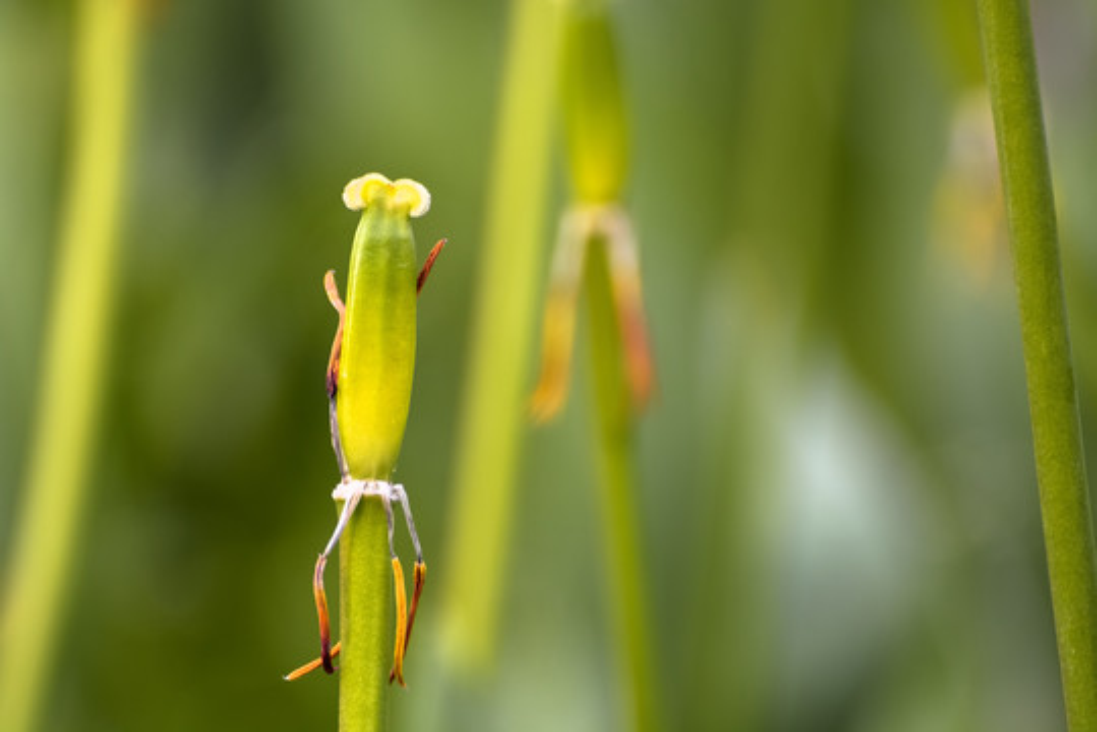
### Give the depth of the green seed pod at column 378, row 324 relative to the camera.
~11.3in.

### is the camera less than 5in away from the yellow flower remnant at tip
No.

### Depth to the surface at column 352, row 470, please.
~11.3in.

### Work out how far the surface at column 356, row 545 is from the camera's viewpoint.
~11.0in.

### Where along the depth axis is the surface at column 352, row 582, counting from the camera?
~10.9in.

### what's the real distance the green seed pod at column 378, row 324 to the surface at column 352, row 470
~0.6in.

